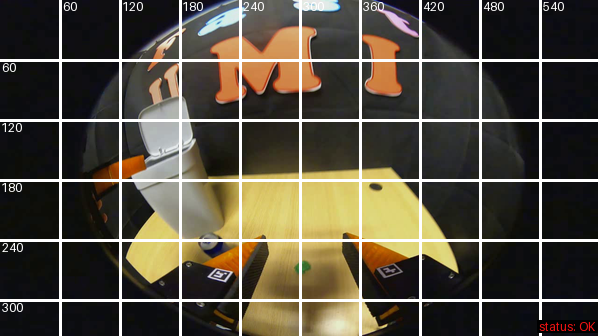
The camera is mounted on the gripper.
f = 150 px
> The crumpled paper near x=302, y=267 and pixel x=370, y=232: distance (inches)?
7.4 inches.
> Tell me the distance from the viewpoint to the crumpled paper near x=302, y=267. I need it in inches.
9.6 inches.
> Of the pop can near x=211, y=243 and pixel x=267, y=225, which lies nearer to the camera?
The pop can near x=211, y=243.
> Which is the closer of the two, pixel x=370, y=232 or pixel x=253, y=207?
Pixel x=370, y=232.
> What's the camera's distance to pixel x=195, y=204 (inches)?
11.5 inches.
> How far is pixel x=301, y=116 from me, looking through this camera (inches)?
18.2 inches.
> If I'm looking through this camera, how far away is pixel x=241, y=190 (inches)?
20.3 inches.
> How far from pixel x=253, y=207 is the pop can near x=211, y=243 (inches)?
8.7 inches.
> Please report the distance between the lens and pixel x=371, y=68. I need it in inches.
13.6 inches.
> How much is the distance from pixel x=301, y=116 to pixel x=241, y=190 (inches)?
14.2 inches.
